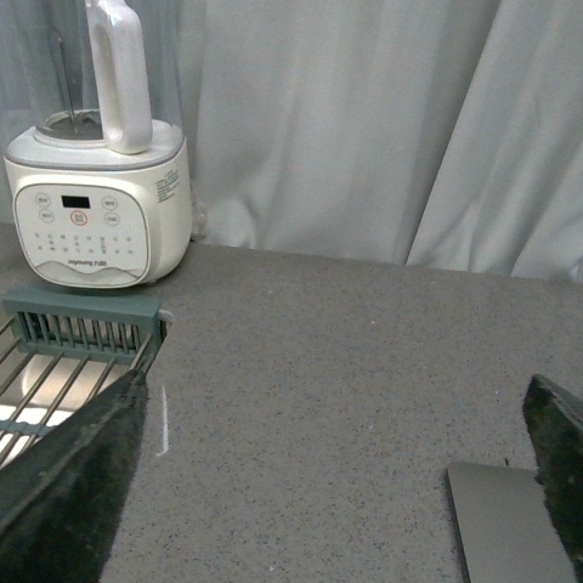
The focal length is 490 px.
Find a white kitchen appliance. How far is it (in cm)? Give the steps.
Pixel: (98, 179)
Edges: (4, 160), (181, 131)
Span in pixels = sqrt((181 - 4)^2 + (160 - 131)^2) = 179 px
Physical span: about 20.9 cm
Distance = focal length * physical span / span in pixels = 490 * 20.9 / 179 = 57.2 cm
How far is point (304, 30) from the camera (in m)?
0.600
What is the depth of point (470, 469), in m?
0.427
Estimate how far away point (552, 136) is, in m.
0.633
